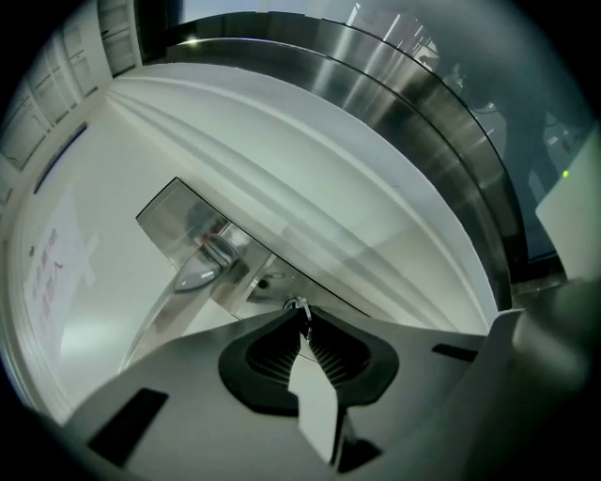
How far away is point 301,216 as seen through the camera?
122 millimetres

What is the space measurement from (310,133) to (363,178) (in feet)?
0.234

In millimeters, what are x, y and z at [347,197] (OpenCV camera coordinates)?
(43, -39, 127)

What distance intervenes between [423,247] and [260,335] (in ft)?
0.601

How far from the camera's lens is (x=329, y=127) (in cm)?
13.0

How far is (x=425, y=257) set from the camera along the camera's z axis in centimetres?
13.6

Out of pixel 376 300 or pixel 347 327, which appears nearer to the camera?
pixel 347 327

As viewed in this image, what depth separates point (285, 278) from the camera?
0.125 metres

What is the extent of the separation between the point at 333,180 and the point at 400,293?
0.451ft

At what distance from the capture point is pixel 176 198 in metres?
0.119

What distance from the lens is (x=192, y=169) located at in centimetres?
12.5

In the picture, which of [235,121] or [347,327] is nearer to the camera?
[347,327]

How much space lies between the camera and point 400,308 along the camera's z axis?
0.432ft

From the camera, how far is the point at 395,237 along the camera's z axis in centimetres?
13.2

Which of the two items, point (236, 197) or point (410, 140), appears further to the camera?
point (410, 140)

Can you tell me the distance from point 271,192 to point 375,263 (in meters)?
0.117

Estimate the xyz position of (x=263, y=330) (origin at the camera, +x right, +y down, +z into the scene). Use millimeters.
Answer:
(-21, 49, 67)
